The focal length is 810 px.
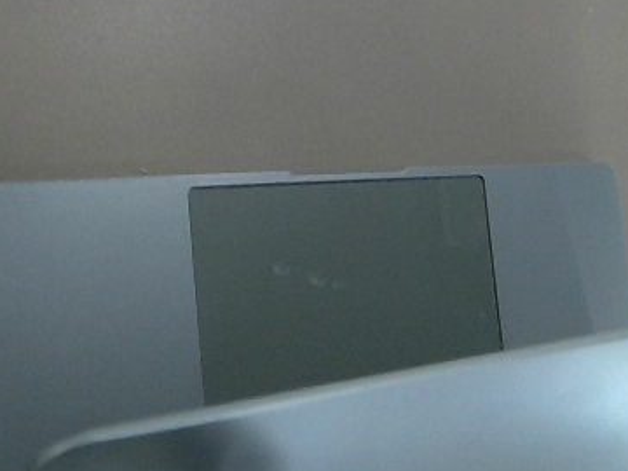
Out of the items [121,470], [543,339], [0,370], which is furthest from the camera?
[543,339]

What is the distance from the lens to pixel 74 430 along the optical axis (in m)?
0.258

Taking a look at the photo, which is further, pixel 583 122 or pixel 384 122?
pixel 583 122

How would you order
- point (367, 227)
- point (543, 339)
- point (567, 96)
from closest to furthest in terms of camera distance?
point (367, 227) < point (543, 339) < point (567, 96)

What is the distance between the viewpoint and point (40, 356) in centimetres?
25.3

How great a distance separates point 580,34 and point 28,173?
0.904 feet

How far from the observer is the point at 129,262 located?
10.61 inches

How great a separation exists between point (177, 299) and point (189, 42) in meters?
0.094

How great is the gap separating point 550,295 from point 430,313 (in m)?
0.068

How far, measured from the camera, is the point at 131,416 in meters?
0.267

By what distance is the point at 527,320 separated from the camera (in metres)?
0.359

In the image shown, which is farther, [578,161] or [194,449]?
[578,161]

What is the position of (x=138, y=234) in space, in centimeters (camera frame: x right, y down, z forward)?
(-5.9, 0.0, 27.1)

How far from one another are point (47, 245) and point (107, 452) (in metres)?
0.084

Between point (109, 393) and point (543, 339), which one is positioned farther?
point (543, 339)

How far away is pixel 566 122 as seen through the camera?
1.287ft

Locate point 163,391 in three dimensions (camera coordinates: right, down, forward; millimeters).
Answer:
(-51, 52, 273)

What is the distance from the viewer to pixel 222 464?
209mm

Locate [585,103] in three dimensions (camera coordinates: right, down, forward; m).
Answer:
(0.131, -0.064, 0.400)

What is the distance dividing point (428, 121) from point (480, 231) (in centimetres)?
5.2

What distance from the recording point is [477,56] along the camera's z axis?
0.366 meters

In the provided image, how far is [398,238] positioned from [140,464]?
0.514 ft

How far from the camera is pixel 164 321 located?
275 millimetres
